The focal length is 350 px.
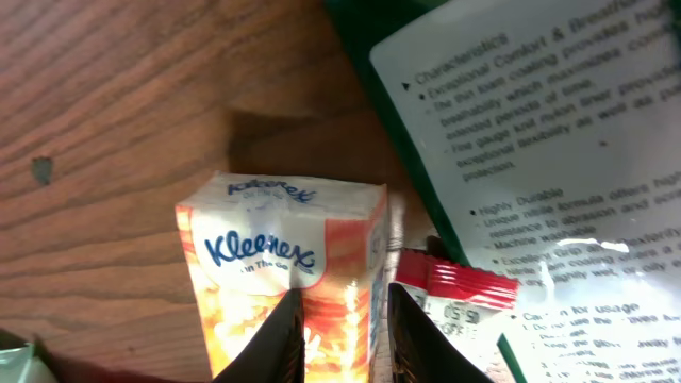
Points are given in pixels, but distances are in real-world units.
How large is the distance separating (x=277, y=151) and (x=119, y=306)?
0.121 m

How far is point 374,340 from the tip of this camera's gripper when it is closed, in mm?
15

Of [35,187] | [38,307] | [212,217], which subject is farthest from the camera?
[38,307]

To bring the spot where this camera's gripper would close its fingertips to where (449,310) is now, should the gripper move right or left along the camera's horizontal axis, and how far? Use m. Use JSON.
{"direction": "right", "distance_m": 0.031}

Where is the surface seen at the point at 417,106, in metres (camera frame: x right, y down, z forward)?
(0.019, -0.020, 0.083)

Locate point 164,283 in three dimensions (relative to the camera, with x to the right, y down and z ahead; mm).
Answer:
(-73, 40, 145)

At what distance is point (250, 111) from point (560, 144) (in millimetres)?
80

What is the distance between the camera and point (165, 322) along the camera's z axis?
0.156 meters

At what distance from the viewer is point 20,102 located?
12.8cm

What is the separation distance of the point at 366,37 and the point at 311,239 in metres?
0.050

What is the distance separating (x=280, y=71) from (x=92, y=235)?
11.6cm

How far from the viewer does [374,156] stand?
0.097 metres

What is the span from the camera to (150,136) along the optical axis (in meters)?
0.117

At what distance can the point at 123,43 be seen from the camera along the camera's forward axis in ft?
0.347

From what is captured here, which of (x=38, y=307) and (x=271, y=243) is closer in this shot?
(x=271, y=243)

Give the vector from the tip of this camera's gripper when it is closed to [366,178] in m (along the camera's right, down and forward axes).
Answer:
(0.009, -0.038, 0.006)

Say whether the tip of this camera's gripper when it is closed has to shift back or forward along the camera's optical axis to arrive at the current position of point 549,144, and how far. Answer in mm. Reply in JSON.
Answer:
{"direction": "back", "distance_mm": 23}

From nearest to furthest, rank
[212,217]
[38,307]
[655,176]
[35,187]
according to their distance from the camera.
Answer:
[655,176] → [212,217] → [35,187] → [38,307]

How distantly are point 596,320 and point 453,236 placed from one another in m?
0.039

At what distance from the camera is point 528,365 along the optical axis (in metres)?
0.097

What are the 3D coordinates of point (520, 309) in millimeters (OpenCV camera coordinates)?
(49, 32, 91)

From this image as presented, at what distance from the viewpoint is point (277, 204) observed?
0.291ft

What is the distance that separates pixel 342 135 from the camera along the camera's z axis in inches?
3.85

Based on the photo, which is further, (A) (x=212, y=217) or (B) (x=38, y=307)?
(B) (x=38, y=307)

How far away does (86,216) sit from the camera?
14.3 centimetres

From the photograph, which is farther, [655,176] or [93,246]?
[93,246]
